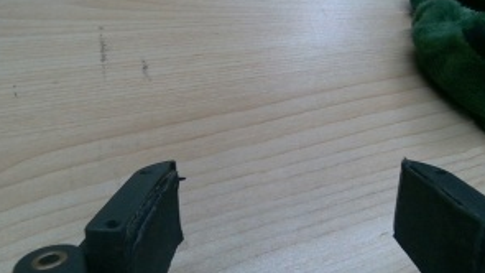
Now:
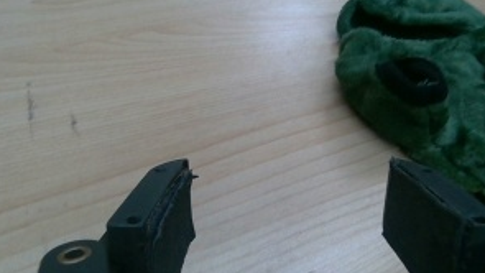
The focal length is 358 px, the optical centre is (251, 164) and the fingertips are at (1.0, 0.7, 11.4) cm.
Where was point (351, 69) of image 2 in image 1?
[433, 35]
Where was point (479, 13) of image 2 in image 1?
out of view
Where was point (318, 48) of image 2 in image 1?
[389, 18]
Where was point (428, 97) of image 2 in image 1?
out of view
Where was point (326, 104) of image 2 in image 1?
[398, 72]
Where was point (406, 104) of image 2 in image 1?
out of view
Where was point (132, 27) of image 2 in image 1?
out of view
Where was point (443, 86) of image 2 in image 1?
out of view
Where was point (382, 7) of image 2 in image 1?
out of view
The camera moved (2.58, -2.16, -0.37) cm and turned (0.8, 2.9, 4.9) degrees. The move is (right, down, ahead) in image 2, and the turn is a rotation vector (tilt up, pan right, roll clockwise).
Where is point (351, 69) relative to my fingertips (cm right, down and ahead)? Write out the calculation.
Match in image 1: (433, 35)
Lens distortion: small
Without the rotation = (433, 35) rotated by (-0.8, -2.9, -4.9) degrees = (399, 30)
Shift in x = 399 − 351 = 48 px
Pixels from centre = 399 − 251 = 148 px
Depth = (focal length × move right − pixels from centre × move ahead) ÷ shift = (358 × 2.58 − 148 × (-0.37)) ÷ 48 = (923.64 − (-54.76)) ÷ 48 = 978.4 ÷ 48 = 20.4 cm
Right of the camera = (x − centre x) × depth ÷ focal length = (351 − 251) × 20.4 ÷ 358 = 5.7 cm
Down from the camera = (y − centre y) × depth ÷ focal length = (69 − 164) × 20.4 ÷ 358 = -5.4 cm
Offset = (right, down, depth) − fingertips = (5.7, -5.4, 20.4) − (1.0, 0.7, 11.4) = (4.7, -6.1, 9.0) cm
Is that point where the fingertips would close? no
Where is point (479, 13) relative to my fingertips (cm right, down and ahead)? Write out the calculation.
Match in image 1: out of view, so can't triangulate
Depth by eye ≈ 26.3 cm
Right of the camera ≈ 16.9 cm
Down from the camera ≈ -11.2 cm
Offset = (right, down, depth) − fingertips = (16.9, -11.2, 26.3) − (1.0, 0.7, 11.4) = (15.9, -11.9, 14.9) cm
Is that point where the fingertips would close? no
